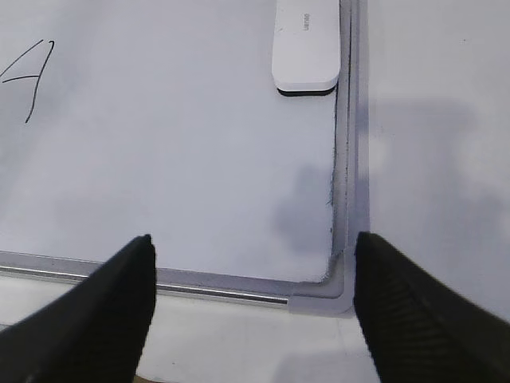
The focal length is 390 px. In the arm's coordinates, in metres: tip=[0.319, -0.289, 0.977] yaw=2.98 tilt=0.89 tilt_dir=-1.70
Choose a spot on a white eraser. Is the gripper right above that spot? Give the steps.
White eraser: pixel (307, 25)
Where the gripper would land: (260, 323)
Offset right in the image: about 0.050 m
Offset up in the image: about 0.263 m
Image right, in the arm's axes = (cos(yaw), sin(yaw)) = (cos(2.98), sin(2.98)) = (-0.987, 0.161)
Image up, in the arm's axes = (-sin(yaw), cos(yaw)) = (-0.161, -0.987)
Move = offset right * image right + offset up * image up = 0.050 * (-0.987, 0.161) + 0.263 * (-0.161, -0.987) = (-0.092, -0.252) m
Target = tip + move = (0.319, -0.289) + (-0.092, -0.252) = (0.227, -0.541) m
Distance to move = sqrt((-0.092)^2 + (-0.252)^2) = 0.268 m
Lined up (within 0.02 m)? 0.268 >= 0.02, so no
